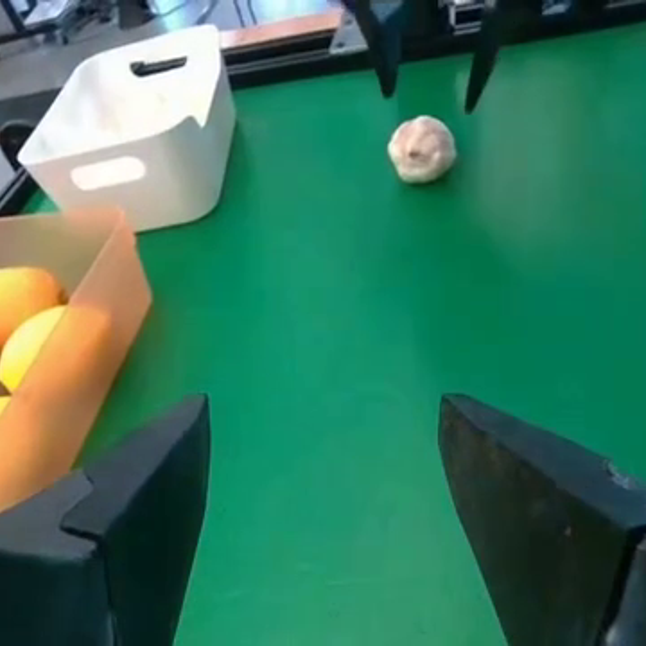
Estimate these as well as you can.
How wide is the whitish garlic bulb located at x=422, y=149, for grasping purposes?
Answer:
Around 42mm across.
